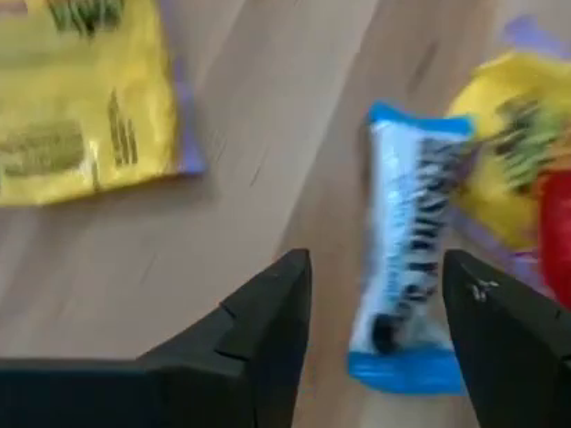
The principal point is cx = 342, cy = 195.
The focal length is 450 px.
Compute the offset of the yellow packet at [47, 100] from the fingertips (where they meet when closed) in the camera frame, x right, y down, z forward, in centimeters.
=> [-10.0, -4.8, 2.6]
